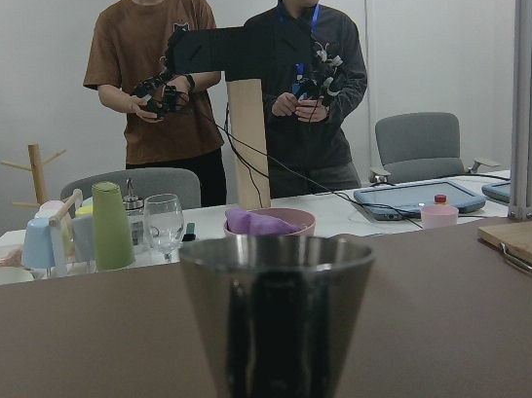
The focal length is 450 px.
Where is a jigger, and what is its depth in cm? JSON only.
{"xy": [277, 300], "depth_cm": 18.9}
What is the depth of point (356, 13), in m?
2.634
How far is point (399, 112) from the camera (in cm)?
278.6
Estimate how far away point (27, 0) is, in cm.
237.6
